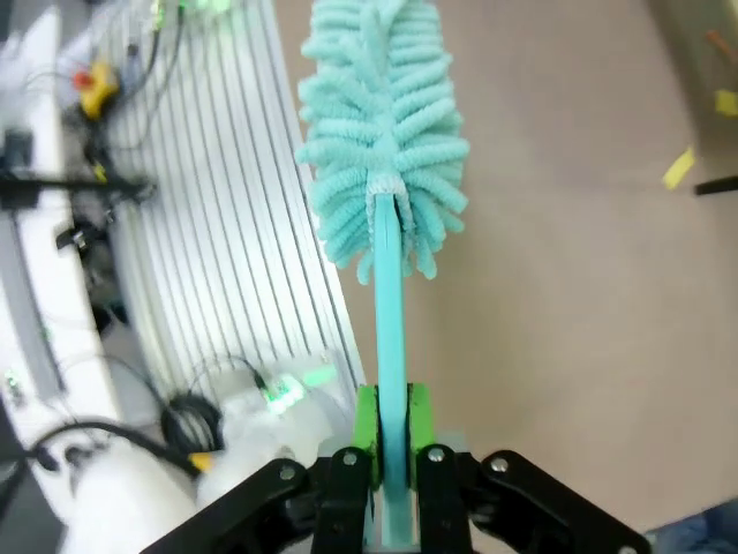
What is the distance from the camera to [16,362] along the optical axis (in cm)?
81.0

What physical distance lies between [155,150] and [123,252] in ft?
0.69

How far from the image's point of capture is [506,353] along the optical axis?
400 mm

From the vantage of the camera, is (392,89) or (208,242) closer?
(392,89)

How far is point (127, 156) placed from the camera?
0.71 metres

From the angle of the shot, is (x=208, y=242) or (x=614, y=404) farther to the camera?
(x=208, y=242)

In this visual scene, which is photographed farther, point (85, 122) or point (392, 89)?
point (85, 122)

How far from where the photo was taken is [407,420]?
0.12 meters

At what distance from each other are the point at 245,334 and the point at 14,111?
722mm

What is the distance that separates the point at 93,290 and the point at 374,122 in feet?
2.53

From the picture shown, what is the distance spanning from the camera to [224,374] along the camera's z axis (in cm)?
73.2

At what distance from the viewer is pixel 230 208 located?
66.2cm

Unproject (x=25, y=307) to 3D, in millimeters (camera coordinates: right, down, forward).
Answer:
(-754, 42, 749)

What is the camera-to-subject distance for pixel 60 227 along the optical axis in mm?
671

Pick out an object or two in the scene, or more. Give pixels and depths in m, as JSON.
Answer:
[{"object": "duster", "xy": [386, 139], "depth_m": 0.136}]

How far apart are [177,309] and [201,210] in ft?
0.65

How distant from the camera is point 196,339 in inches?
29.32

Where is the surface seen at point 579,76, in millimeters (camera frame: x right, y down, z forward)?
(209, -200, 323)
